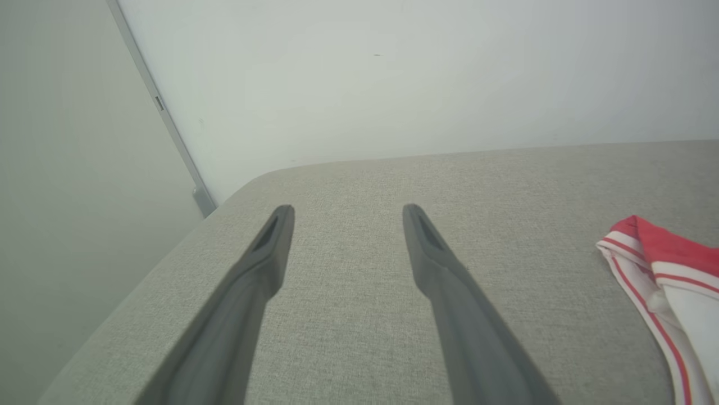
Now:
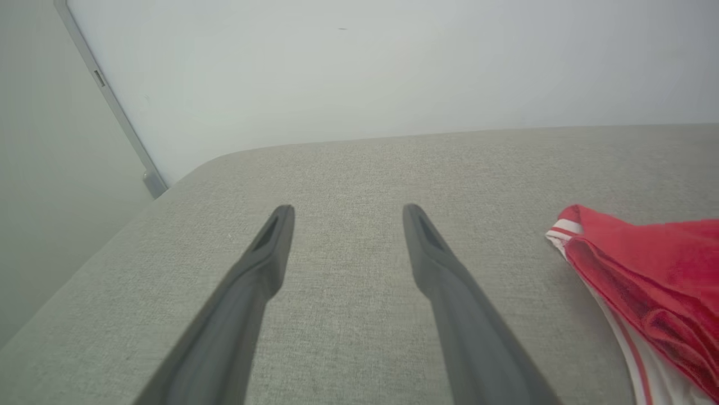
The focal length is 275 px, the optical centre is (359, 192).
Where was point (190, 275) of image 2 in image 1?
hidden
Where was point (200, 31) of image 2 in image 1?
[250, 61]
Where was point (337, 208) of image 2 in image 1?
[382, 223]
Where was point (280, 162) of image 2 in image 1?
[324, 180]
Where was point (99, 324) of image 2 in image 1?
[174, 322]
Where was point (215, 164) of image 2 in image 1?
[264, 181]
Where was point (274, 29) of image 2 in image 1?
[317, 58]
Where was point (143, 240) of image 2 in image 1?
[207, 249]
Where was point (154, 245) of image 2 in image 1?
[217, 254]
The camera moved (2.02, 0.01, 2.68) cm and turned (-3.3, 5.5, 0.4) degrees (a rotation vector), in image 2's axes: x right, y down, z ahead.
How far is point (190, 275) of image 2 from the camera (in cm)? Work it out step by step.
Match in image 1: hidden, so can't triangulate
Depth: about 25.5 cm
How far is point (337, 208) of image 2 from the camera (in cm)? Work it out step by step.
Match in image 1: (382, 223)
Lens distortion: small
Corrected for the turn = (382, 223) rotated by (3.3, -5.5, -0.4) degrees = (356, 207)
Shift in x = 356 - 337 = 19 px
Pixels from centre = 356 - 359 = -3 px
Depth = (focal length * move right - pixels from centre * move ahead) / shift = (275 * 2.02 - (-3) * 2.68) / 19 = (555.5 - (-8.04)) / 19 = 563.54 / 19 = 29.7 cm
